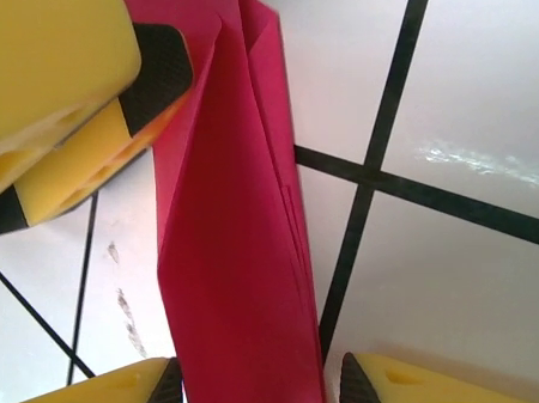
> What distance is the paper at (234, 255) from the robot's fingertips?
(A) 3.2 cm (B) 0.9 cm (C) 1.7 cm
A
